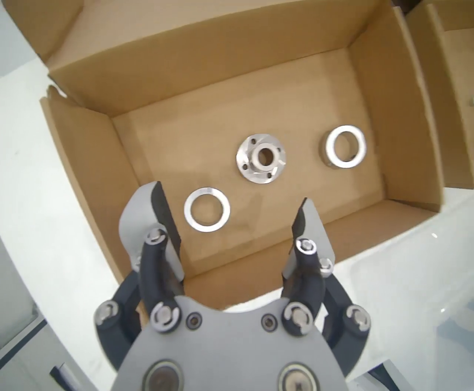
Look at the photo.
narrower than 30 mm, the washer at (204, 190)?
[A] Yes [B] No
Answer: [B]
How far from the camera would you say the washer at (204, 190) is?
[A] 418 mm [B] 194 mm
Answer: [B]
